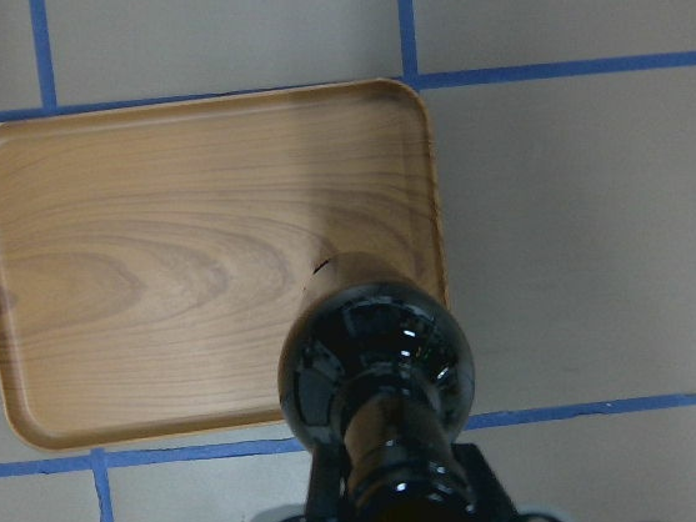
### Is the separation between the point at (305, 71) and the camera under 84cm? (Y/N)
Y

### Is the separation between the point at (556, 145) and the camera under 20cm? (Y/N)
N

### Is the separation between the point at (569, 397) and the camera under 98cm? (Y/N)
Y

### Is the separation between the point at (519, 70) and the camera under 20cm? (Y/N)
N

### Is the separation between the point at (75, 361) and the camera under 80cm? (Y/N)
Y

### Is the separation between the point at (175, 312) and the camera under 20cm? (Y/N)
N

